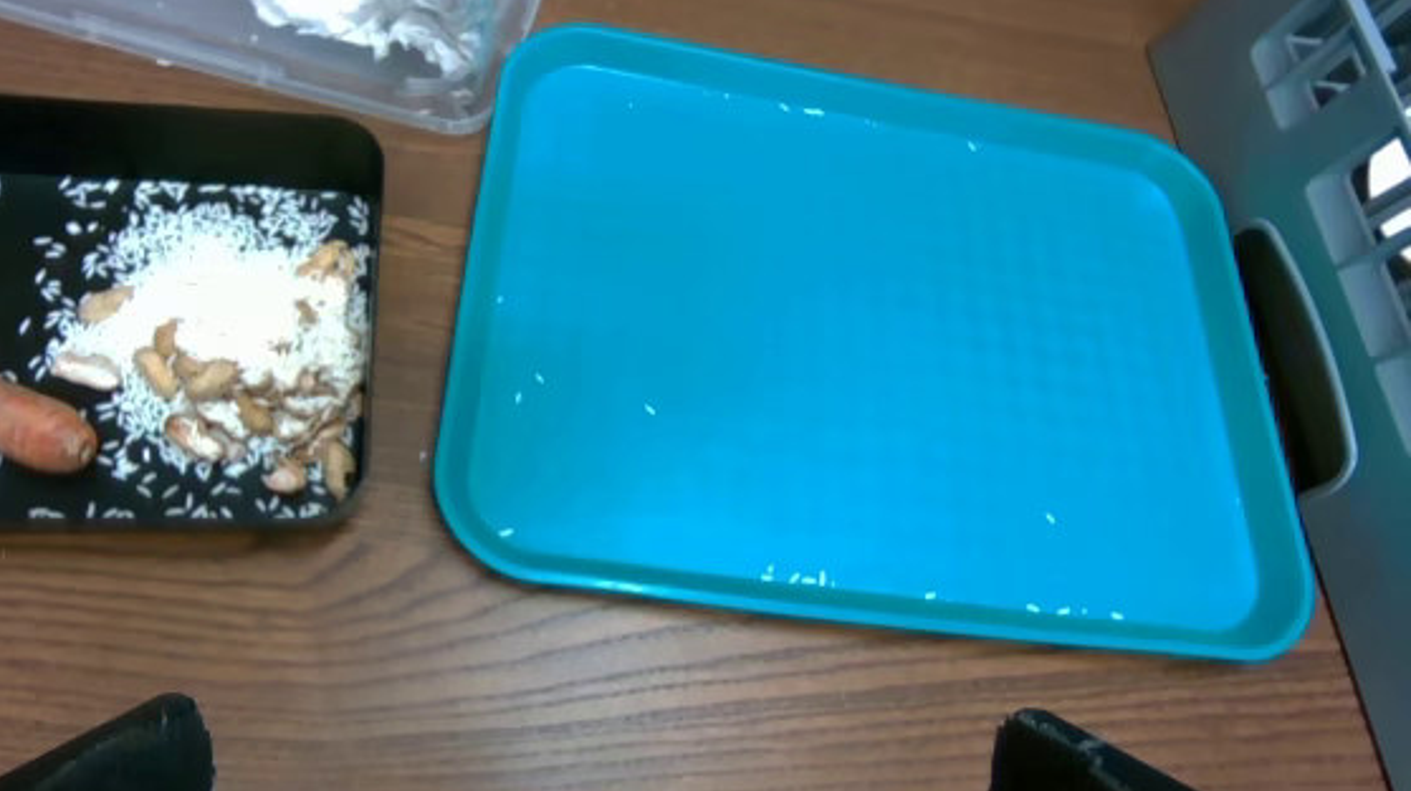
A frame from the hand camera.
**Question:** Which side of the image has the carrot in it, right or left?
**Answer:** Left

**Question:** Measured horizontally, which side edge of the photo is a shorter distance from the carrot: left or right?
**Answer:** Left

